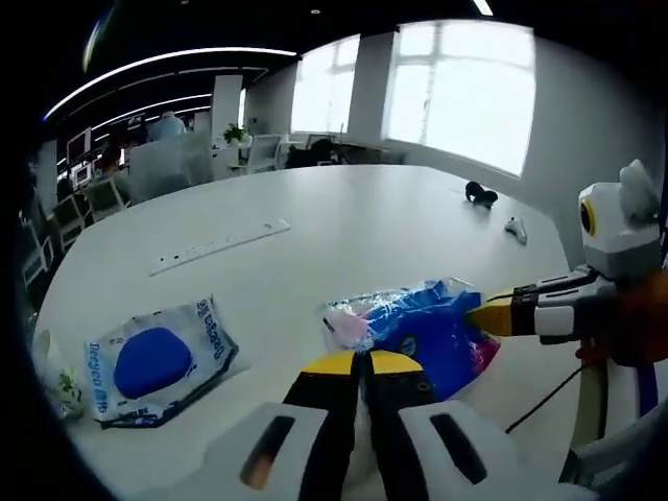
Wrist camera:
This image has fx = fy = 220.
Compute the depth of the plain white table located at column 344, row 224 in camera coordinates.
The plain white table located at column 344, row 224 sits about 46.7 cm away.
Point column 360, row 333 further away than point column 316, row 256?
no
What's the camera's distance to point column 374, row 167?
Maybe 117.8 cm.
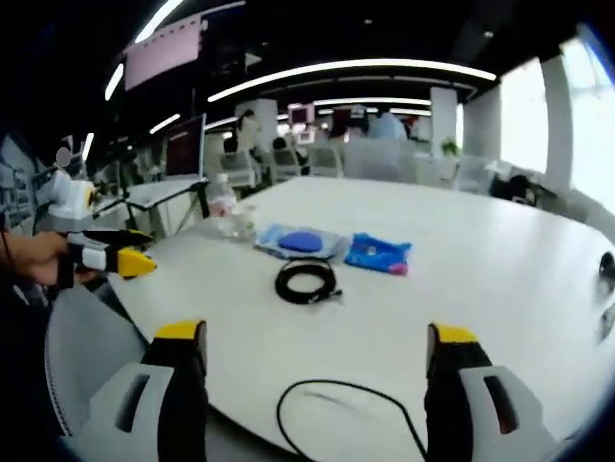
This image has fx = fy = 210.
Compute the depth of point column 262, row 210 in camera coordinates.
Point column 262, row 210 sits about 77.2 cm away.
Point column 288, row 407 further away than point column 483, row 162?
no
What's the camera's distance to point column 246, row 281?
Maybe 39.3 cm.
